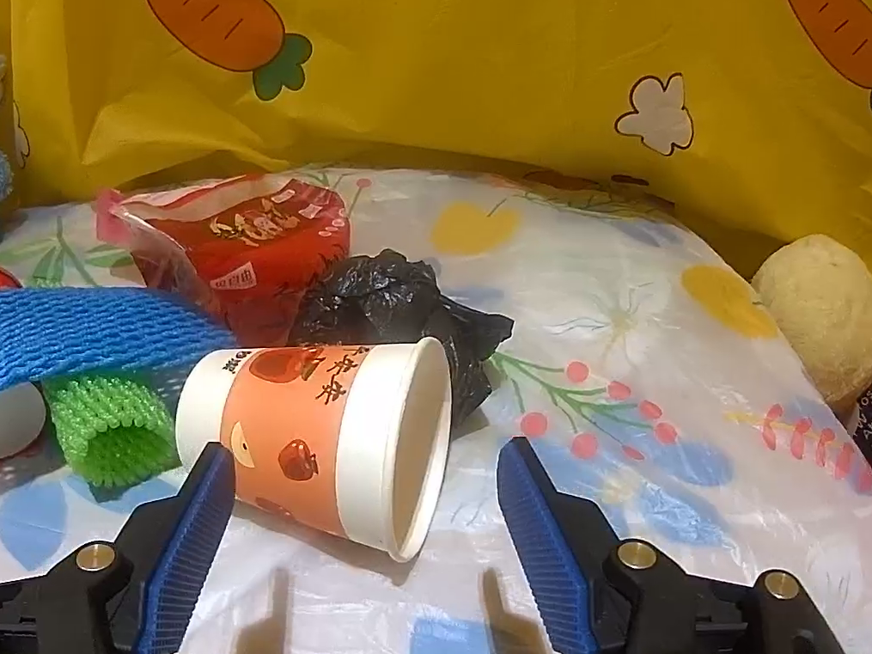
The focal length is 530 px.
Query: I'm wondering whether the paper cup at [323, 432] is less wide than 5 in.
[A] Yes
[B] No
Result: [A]
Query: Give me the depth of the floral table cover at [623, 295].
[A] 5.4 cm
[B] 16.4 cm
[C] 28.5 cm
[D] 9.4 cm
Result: [C]
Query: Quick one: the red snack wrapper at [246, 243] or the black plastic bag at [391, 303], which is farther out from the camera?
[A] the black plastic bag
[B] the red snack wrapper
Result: [B]
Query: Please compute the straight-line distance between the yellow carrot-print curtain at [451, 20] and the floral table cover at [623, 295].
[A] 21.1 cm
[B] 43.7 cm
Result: [A]
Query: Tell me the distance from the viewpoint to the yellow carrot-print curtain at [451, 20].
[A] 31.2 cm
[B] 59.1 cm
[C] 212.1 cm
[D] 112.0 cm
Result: [A]
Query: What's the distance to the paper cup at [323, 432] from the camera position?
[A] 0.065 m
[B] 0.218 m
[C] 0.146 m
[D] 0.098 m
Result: [C]
